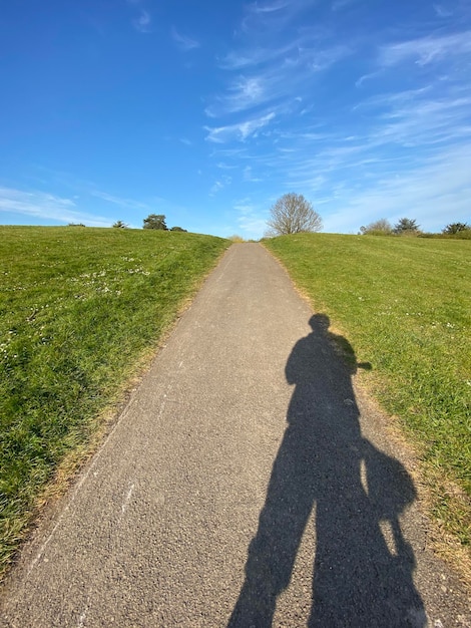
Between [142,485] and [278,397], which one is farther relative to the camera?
[278,397]

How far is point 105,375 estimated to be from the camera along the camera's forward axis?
5.43 meters

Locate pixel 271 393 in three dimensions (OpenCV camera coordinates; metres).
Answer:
(0.66, 1.48, 5.02)

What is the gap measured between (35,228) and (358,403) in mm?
31898

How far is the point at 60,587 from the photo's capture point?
2486 millimetres

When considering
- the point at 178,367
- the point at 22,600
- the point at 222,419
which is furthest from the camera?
the point at 178,367

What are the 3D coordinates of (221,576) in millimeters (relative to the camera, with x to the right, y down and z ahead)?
(-126, 2435, 2514)

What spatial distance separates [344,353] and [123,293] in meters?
7.25

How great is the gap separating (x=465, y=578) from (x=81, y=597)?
3452 mm

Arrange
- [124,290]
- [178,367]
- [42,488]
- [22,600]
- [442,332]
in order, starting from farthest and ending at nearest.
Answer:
[124,290] → [442,332] → [178,367] → [42,488] → [22,600]

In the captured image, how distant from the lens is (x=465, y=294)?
11180mm

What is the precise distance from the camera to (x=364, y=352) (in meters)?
6.31

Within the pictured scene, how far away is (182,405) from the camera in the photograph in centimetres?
478

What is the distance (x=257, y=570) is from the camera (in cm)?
256

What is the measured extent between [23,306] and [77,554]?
737cm

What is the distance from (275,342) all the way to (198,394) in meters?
2.68

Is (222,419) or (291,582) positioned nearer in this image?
(291,582)

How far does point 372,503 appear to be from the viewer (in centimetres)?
308

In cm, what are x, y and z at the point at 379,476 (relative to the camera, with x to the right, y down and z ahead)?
(181, 203, 340)

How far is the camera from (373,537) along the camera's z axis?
2.77 m

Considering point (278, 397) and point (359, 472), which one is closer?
point (359, 472)

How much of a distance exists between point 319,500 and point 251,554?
3.16ft

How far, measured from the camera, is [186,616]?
89.9 inches
